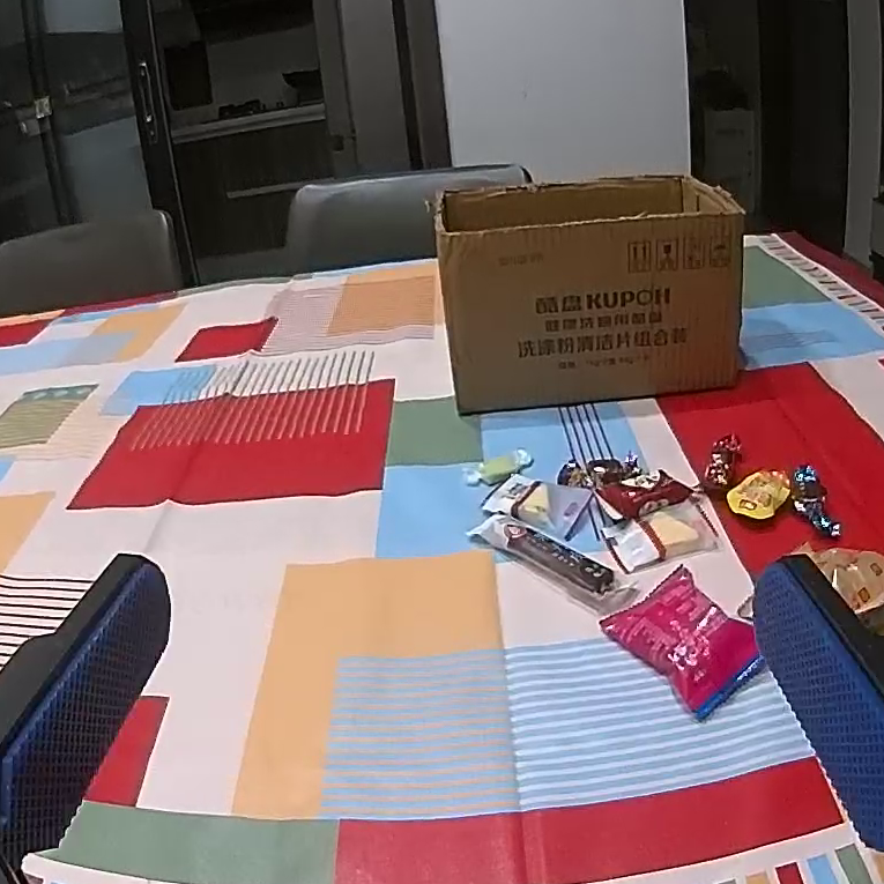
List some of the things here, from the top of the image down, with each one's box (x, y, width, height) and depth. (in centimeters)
gray chair: [287, 165, 245, 108]; 102.8 cm
cardboard box: [437, 176, 307, 237]; 52.2 cm
yellow wrapped candy: [726, 470, 64, 51]; 40.8 cm
red wrapped candy: [596, 470, 98, 49]; 42.6 cm
dark snack bar: [473, 517, 144, 79]; 39.1 cm
pink snack package: [600, 565, 164, 154]; 30.2 cm

